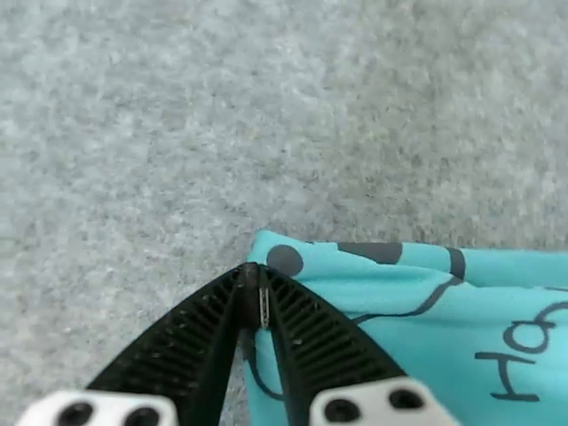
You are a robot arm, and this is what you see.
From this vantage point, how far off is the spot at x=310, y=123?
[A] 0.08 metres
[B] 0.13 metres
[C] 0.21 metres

B

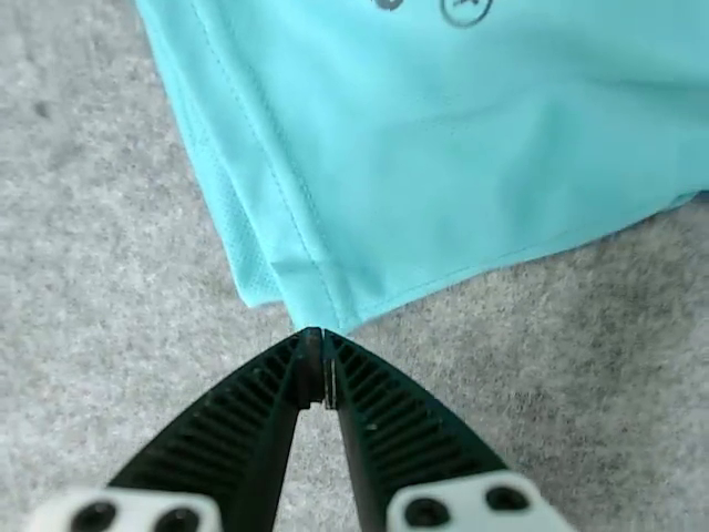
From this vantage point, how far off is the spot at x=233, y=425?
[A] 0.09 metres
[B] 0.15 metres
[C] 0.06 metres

A

